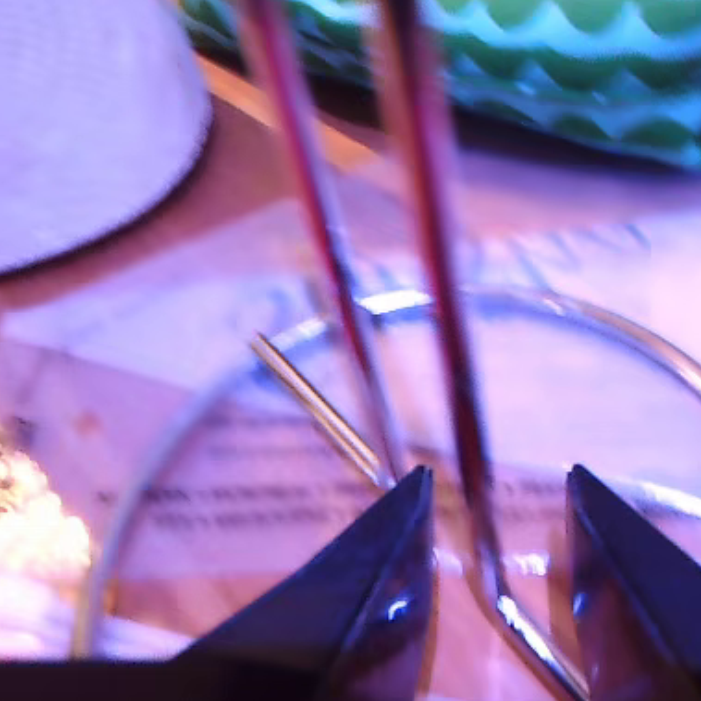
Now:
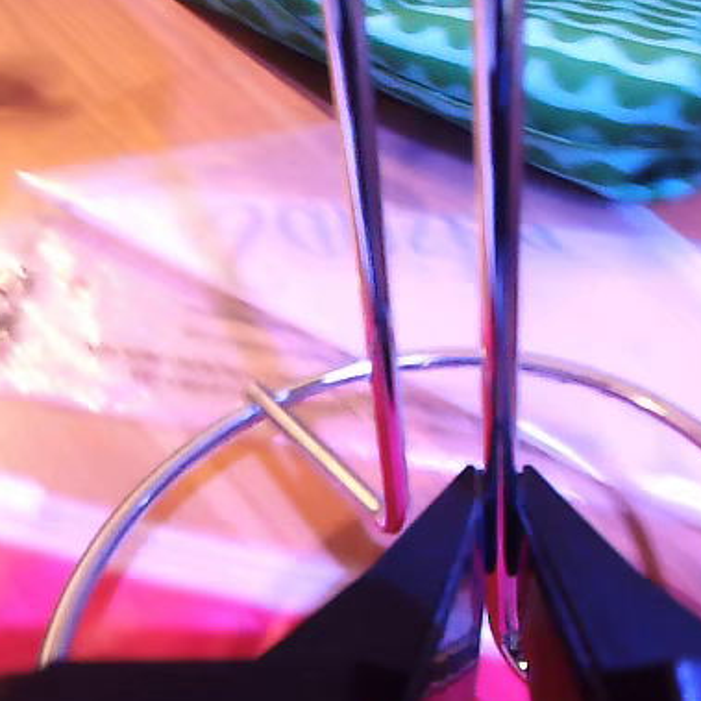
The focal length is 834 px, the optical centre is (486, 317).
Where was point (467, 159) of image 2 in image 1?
[510, 158]
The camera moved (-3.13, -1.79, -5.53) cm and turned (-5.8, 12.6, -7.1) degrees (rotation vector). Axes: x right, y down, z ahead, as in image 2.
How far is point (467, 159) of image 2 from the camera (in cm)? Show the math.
Match in image 1: (510, 158)
Lens distortion: small
Corrected for the turn = (510, 158) rotated by (5.8, -12.6, 7.1) degrees = (349, 58)
Parallax in x = 349 - 467 = -118 px
Pixels from centre = 349 - 486 = -137 px
Depth = (focal length * move right - pixels from centre * move ahead) / parallax = (834 * (-3.13) - (-137) * (-5.53)) / (-118) = (-2610.42 - 757.61) / (-118) = -3368.03 / (-118) = 28.5 cm
